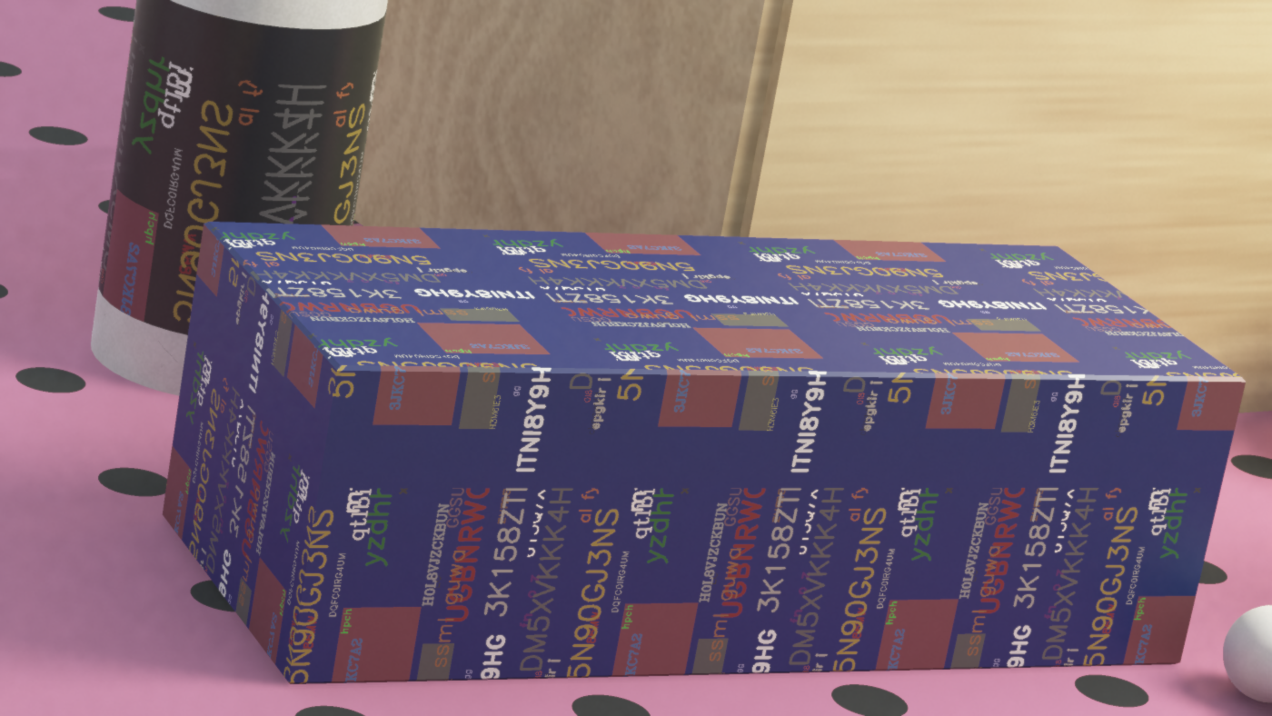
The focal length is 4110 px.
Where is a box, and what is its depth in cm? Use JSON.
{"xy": [687, 454], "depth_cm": 82.1}
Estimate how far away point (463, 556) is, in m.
0.809
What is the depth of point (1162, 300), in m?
1.033
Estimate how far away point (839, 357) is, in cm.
83.8
